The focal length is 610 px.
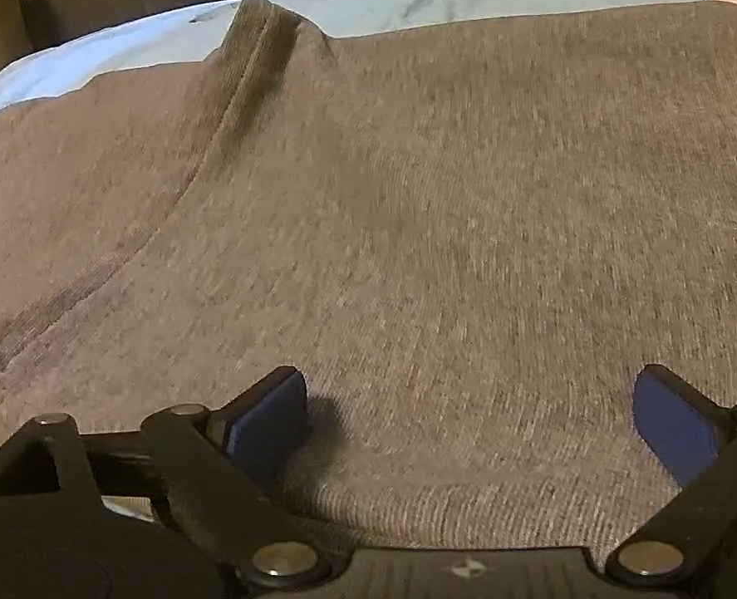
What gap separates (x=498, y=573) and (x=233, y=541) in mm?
29

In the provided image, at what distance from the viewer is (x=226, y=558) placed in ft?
0.209

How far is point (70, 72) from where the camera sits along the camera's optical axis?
0.601 metres

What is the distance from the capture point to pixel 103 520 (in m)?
0.066

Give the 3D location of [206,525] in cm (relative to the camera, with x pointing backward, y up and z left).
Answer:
(-6.9, -2.7, 2.0)

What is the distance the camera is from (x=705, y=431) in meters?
0.094

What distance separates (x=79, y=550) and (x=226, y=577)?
0.056 ft

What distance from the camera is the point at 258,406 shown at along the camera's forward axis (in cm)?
12.3

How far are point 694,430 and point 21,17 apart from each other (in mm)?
1897

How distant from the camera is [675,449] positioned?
0.106 meters

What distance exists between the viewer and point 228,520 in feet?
0.230

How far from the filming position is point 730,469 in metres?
0.072

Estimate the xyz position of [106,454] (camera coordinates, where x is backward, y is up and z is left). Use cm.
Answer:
(-9.0, -2.4, 4.1)

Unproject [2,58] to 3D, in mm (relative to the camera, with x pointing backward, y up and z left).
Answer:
(-1392, 600, 1017)

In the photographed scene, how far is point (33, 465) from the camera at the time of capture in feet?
0.275
